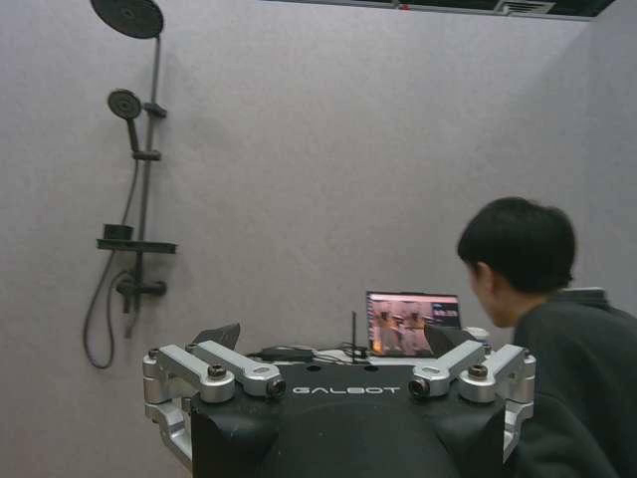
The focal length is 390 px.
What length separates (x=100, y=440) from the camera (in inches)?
61.38

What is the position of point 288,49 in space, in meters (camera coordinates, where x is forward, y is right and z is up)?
(1.661, -0.113, 0.817)

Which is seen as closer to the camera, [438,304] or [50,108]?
[438,304]

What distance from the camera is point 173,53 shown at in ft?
5.403

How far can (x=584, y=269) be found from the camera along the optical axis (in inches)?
64.12

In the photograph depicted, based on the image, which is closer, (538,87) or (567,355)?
(567,355)

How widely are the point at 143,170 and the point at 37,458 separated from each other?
1233 millimetres

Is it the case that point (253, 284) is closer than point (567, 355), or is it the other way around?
point (567, 355)

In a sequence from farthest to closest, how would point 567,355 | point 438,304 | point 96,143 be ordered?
point 96,143
point 438,304
point 567,355

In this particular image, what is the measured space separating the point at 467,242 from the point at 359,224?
0.861m

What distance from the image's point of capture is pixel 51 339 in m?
1.572

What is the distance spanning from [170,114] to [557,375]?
1615 mm

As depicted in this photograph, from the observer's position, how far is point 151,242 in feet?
4.847

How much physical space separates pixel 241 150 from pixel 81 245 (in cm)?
76.6

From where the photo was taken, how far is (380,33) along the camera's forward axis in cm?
167.5

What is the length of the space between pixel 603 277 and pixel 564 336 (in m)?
1.222

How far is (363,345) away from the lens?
5.433 feet

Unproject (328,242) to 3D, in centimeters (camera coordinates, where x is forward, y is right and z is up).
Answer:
(162.7, 5.9, -0.8)

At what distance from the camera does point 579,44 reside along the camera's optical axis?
1.695 meters

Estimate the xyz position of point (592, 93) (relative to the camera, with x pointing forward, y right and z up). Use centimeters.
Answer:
(165.4, 118.7, 62.9)

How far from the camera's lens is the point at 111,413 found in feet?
5.137

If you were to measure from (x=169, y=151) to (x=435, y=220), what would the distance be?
1.151 metres

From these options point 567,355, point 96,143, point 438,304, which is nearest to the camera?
point 567,355
